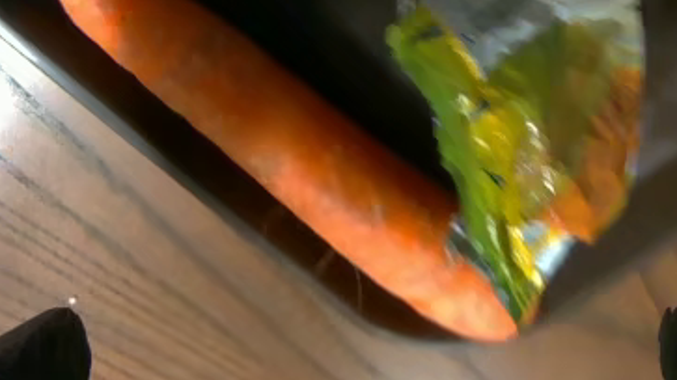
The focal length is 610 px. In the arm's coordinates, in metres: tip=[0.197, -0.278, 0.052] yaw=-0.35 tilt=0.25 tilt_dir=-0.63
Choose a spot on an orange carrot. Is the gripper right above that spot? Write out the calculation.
Orange carrot: at (347, 187)
Where the gripper would land: (331, 205)
Offset right in the picture ≈ 0.004 m
Offset up in the picture ≈ 0.004 m
Picture right, in the arm's axes = (cos(yaw), sin(yaw)) = (cos(-0.35), sin(-0.35)) = (0.939, -0.343)
Picture up, in the arm's axes = (-sin(yaw), cos(yaw)) = (0.343, 0.939)
Move = offset right · picture right + offset up · picture up = 0.004 · (0.939, -0.343) + 0.004 · (0.343, 0.939) = (0.005, 0.002) m
New position = tip + move = (0.197, -0.278) + (0.005, 0.002) = (0.202, -0.276) m
Distance to move = √(0.005² + 0.002²) = 0.005 m
Lined up (within 0.02 m)? 0.005 < 0.02, so yes
